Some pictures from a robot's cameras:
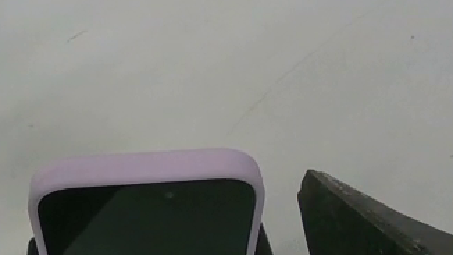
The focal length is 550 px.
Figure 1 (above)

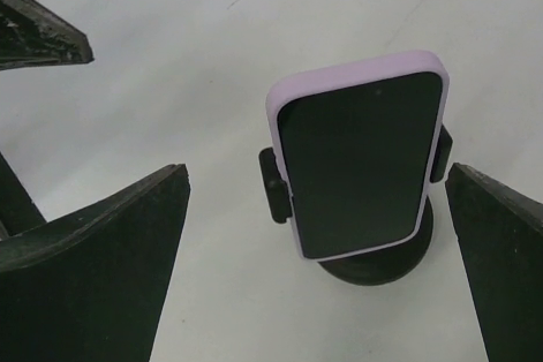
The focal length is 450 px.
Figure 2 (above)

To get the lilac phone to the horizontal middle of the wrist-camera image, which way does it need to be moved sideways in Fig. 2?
Left.

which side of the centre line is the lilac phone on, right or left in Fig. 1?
Left.

